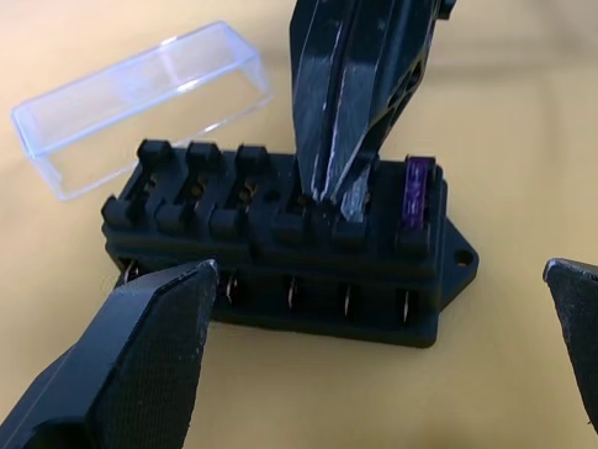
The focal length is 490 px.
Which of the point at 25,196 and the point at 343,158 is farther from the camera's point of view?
the point at 25,196

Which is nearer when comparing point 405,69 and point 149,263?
point 405,69

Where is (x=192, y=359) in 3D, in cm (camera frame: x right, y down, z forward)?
(-1.9, 2.5, 9.0)

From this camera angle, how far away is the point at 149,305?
0.245ft

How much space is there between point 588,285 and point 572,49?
165 millimetres

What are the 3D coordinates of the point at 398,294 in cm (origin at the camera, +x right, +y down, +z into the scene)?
(2.8, 2.0, 13.3)

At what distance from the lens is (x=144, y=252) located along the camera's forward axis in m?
0.15

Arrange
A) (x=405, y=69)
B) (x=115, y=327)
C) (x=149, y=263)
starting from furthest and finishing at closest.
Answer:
(x=149, y=263), (x=405, y=69), (x=115, y=327)

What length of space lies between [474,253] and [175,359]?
96 mm

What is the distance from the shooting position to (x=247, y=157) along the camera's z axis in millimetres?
147

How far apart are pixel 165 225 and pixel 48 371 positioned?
7.8cm

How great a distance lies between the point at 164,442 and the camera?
75 mm

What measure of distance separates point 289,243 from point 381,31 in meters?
0.06

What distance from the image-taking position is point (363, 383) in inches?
5.29

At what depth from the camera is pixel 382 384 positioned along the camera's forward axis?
0.13 meters

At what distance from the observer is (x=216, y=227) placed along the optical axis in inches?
5.27

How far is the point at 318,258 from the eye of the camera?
12.8 centimetres
